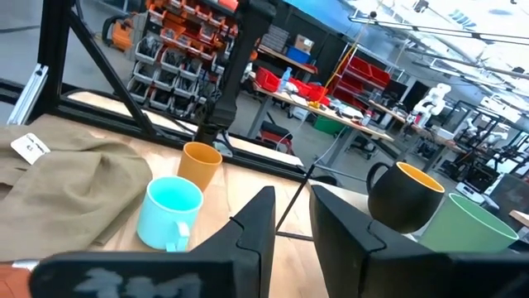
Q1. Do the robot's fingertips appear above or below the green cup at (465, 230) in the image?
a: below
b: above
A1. b: above

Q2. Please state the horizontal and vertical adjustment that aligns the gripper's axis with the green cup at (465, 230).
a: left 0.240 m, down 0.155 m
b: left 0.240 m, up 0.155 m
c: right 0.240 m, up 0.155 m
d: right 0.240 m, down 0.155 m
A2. d: right 0.240 m, down 0.155 m

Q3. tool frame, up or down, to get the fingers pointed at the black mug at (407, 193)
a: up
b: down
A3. b: down

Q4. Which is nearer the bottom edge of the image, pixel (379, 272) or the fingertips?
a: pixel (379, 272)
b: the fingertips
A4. a: pixel (379, 272)

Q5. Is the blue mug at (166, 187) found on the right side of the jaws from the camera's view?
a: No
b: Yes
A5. a: No

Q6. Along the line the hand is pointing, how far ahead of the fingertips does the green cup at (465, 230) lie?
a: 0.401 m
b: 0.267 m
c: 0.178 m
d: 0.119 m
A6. c: 0.178 m

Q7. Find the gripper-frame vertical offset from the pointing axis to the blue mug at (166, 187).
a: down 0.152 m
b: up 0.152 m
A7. a: down 0.152 m

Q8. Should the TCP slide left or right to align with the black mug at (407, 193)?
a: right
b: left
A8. a: right

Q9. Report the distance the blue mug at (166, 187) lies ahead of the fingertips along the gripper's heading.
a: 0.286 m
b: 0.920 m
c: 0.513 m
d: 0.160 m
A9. a: 0.286 m

